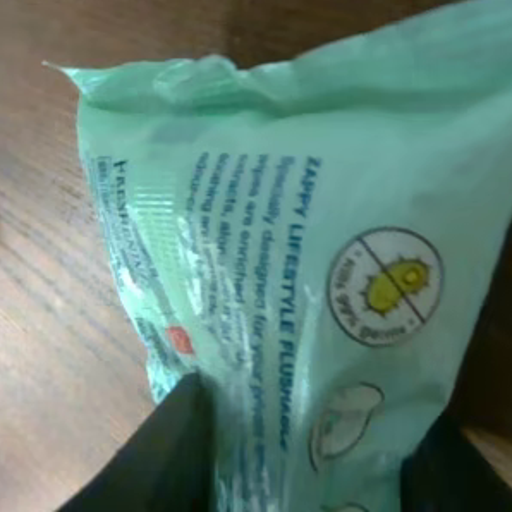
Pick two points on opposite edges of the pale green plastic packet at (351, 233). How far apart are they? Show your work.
Actual size ≈ 6.1 cm
Endpoints: (316, 48), (398, 475)
Size in pixels = √((398 - 316)² + (475 - 48)²) = 435 px
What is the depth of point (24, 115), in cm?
15.8
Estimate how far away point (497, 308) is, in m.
0.086
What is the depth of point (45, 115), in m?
0.151
